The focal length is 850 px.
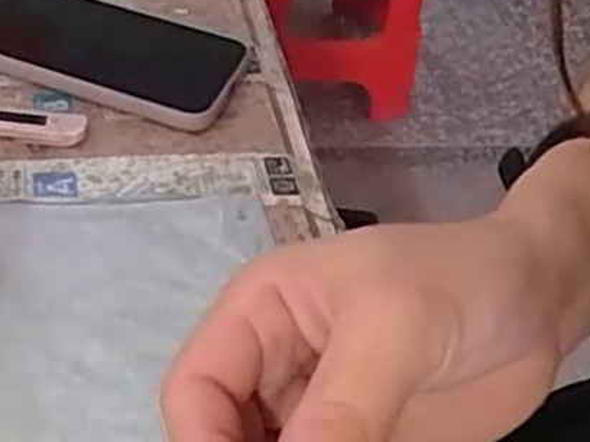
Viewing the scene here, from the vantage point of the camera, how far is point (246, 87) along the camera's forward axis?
456 millimetres

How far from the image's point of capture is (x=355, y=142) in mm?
1779

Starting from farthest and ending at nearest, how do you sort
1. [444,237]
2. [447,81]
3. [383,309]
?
[447,81]
[444,237]
[383,309]

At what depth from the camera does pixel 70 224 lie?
1.195 feet

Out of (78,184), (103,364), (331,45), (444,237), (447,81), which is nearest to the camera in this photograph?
(444,237)

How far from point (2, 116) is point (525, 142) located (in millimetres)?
1675

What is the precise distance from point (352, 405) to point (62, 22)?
14.44 inches

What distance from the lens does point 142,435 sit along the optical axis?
0.292 meters

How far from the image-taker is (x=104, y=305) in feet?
1.110

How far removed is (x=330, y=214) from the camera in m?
0.408

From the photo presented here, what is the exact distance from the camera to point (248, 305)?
0.627ft

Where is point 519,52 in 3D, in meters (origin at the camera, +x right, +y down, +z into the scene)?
(0.570, -0.428, 2.294)

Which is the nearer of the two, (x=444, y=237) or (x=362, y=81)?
(x=444, y=237)

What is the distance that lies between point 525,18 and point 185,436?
2511mm

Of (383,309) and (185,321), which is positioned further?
(185,321)

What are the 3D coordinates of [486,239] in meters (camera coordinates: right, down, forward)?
(0.045, 0.005, 0.210)

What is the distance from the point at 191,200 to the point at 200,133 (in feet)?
0.168

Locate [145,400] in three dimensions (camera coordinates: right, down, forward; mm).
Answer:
(-55, 66, 304)

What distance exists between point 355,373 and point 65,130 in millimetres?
264

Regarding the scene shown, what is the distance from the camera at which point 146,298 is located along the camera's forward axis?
34.3cm

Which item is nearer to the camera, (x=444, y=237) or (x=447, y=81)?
(x=444, y=237)

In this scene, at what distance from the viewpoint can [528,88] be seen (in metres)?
2.139

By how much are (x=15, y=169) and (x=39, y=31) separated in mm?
117
